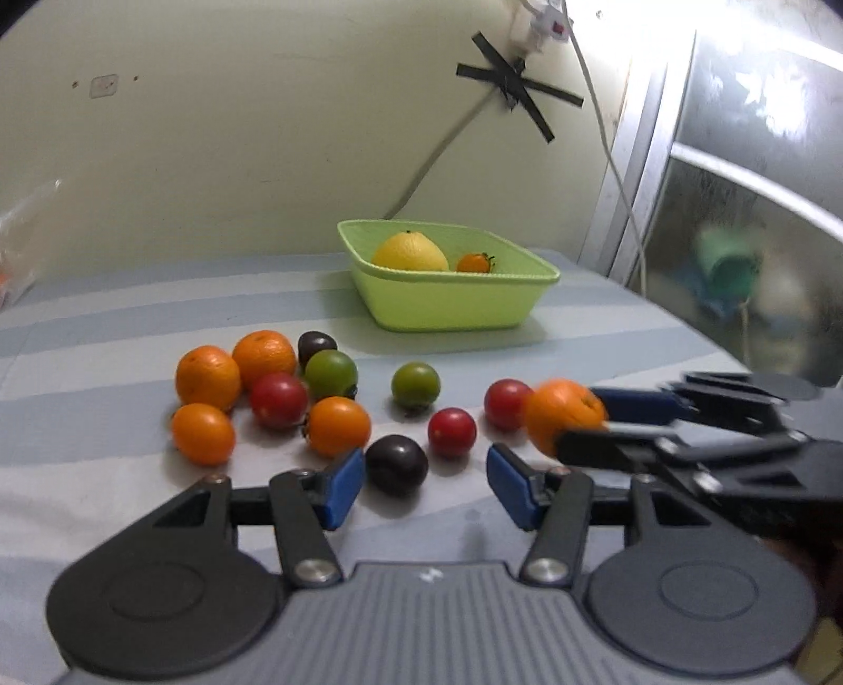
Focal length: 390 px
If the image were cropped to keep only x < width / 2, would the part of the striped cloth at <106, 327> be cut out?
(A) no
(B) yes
(A)
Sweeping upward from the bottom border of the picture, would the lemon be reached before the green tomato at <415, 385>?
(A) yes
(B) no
(B)
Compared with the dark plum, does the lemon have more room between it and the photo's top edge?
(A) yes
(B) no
(B)
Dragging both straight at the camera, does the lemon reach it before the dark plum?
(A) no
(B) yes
(A)
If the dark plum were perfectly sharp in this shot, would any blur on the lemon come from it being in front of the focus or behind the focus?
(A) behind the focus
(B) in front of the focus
(A)
